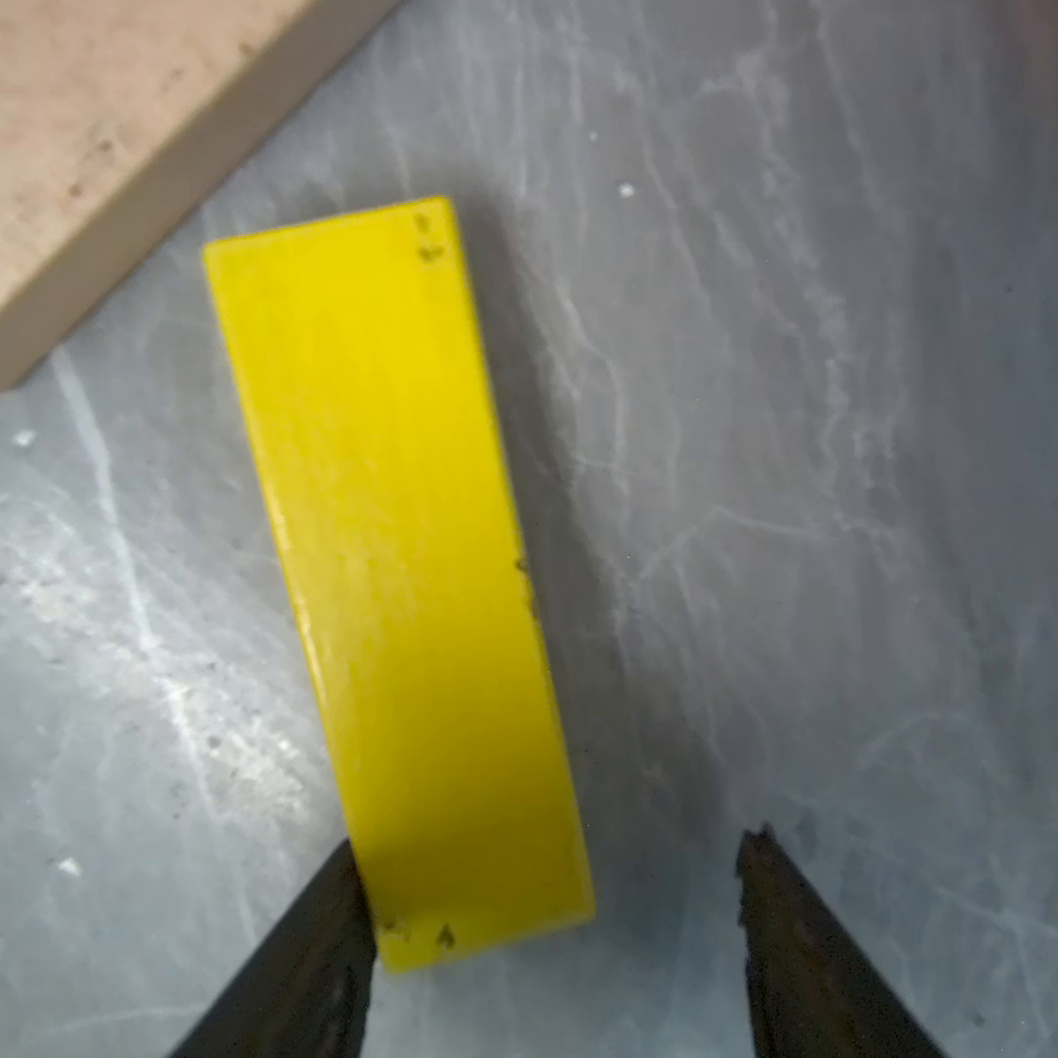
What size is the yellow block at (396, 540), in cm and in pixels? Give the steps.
Physical size ≈ 9.0 cm
Opposite edges: (326, 220), (485, 947)
Apparent size = √((485 - 326)² + (947 - 220)²) = 744 px
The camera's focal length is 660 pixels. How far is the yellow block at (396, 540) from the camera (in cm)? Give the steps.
Distance from the camera = focal length · physical size / apparent size = 660 · 9.0 / 744 = 8.0 cm
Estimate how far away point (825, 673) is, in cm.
10.7
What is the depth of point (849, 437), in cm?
10.3
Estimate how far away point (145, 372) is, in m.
0.093
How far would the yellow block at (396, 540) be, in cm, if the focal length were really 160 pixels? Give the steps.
Distance from the camera = focal length · physical size / apparent size = 160 · 9.0 / 744 = 1.9 cm
